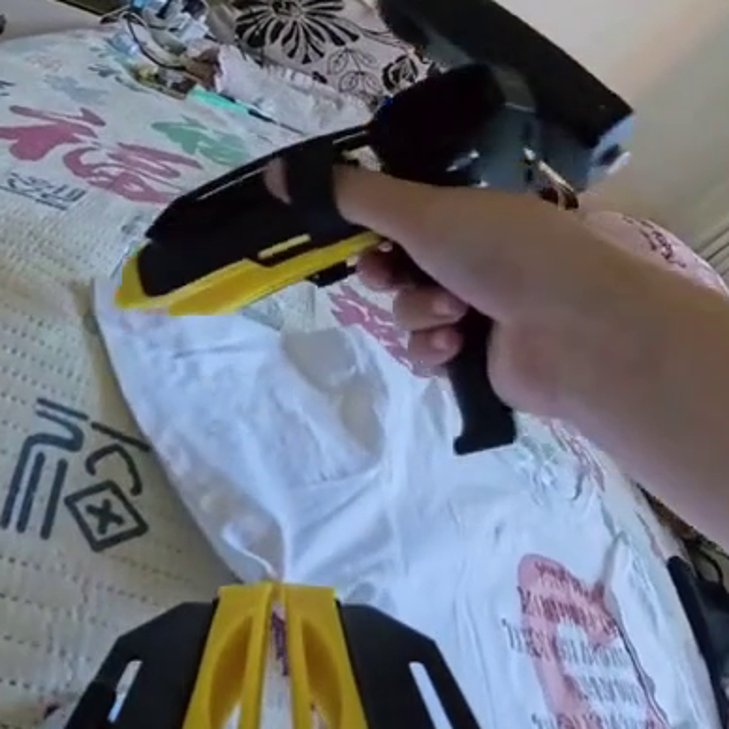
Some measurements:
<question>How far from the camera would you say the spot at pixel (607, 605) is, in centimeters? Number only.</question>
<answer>40.1</answer>
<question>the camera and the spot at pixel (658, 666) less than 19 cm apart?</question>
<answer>No</answer>
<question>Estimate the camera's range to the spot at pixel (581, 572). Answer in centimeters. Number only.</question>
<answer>40.3</answer>
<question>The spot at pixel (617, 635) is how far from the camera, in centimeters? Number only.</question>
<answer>37.4</answer>
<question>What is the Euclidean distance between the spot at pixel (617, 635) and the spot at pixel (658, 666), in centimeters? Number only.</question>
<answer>10.8</answer>
